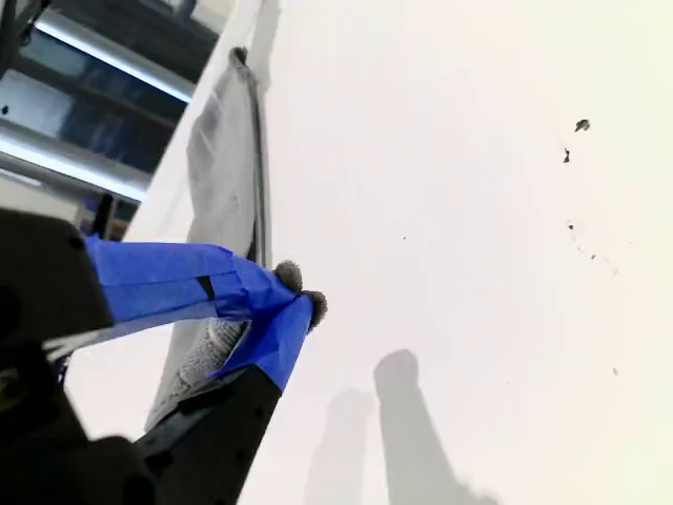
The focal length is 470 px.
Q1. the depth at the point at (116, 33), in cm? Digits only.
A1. 193

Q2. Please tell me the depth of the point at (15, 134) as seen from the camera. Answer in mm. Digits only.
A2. 1830

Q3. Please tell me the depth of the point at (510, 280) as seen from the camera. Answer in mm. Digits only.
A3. 126

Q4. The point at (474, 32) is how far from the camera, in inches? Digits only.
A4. 7

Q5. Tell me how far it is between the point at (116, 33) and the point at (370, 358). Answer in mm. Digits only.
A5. 2193

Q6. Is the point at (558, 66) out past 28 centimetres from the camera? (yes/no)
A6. No

